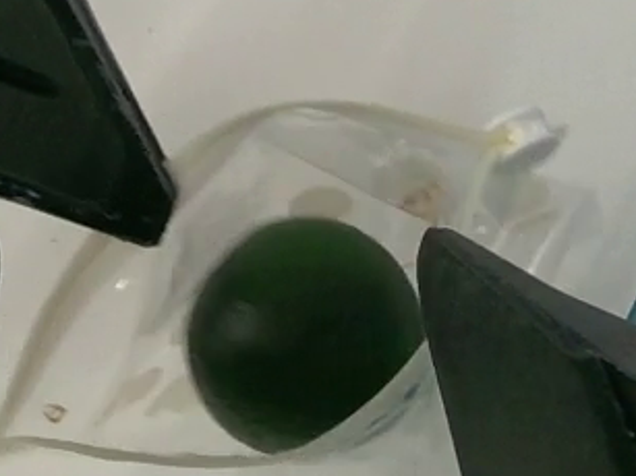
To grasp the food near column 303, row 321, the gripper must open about 54 mm.
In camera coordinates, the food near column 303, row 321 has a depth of 174 mm.
